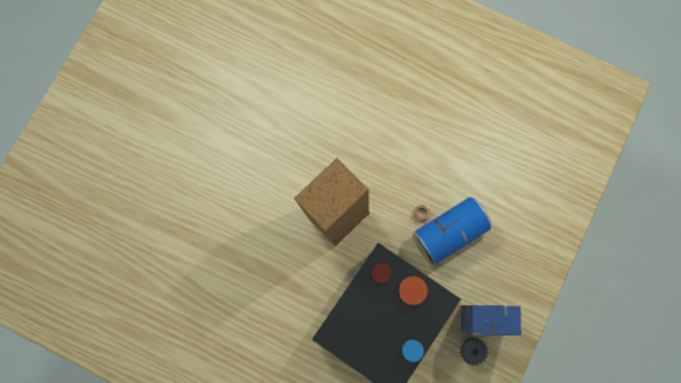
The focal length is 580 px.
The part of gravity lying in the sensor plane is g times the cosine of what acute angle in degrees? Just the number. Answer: 79
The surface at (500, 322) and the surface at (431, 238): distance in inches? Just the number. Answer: 7
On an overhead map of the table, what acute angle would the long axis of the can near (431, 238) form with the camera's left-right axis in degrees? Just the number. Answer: 31
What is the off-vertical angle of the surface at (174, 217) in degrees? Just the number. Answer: 90
